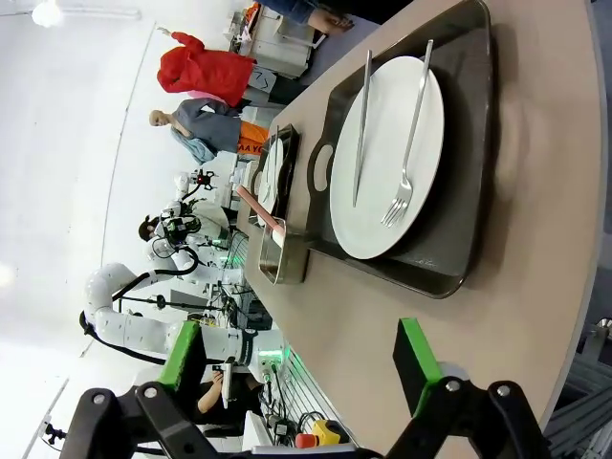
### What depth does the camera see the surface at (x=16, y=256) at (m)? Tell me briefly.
Maybe 3.50 meters.

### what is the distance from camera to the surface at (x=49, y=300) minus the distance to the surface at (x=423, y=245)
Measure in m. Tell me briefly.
Around 3.41 meters, I think.

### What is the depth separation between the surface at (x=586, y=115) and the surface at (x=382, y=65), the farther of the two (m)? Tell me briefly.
Just about 0.25 meters.

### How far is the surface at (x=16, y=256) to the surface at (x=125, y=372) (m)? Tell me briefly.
About 2.18 meters.

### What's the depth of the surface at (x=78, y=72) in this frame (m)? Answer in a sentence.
The surface at (x=78, y=72) sits about 3.50 meters away.

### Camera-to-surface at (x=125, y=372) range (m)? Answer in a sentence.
It's roughly 3.79 meters from the lens.

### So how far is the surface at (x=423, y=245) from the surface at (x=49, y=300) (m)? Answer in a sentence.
I get 5.06 meters.

